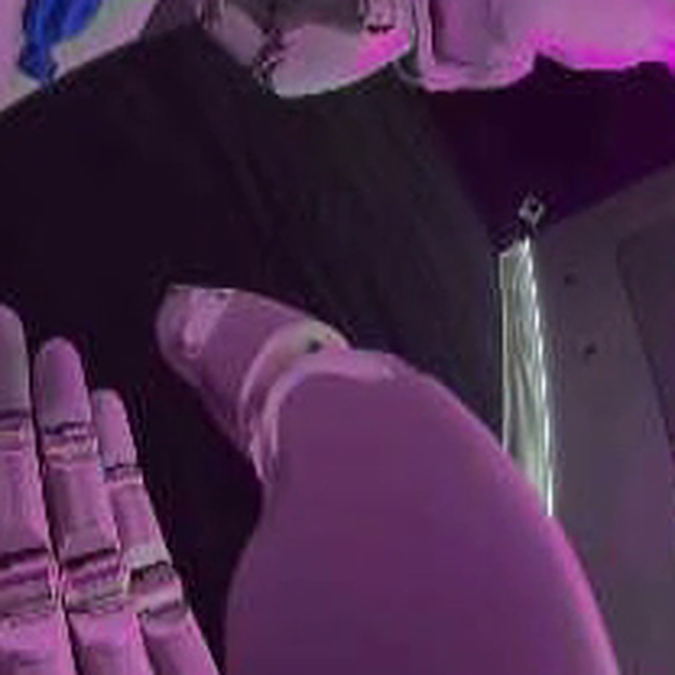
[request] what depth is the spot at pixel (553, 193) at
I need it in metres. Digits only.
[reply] 2.583
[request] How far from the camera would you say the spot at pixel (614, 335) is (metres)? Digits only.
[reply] 2.099
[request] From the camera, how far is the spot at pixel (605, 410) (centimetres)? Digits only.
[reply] 195.6
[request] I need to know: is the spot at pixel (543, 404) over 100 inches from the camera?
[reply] No.
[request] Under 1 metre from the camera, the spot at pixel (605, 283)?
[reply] No.
